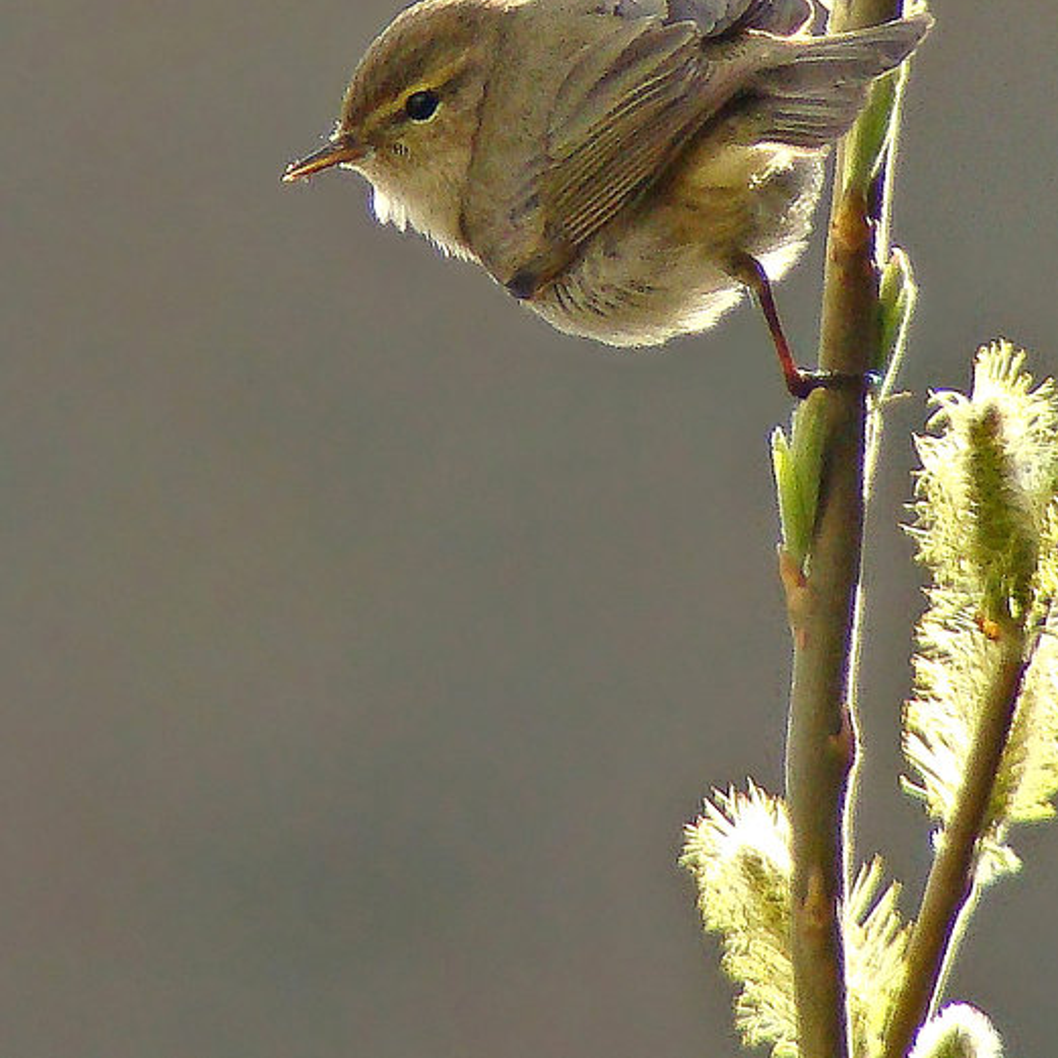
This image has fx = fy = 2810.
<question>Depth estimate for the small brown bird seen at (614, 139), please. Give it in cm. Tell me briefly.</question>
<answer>44.1 cm from the camera.</answer>
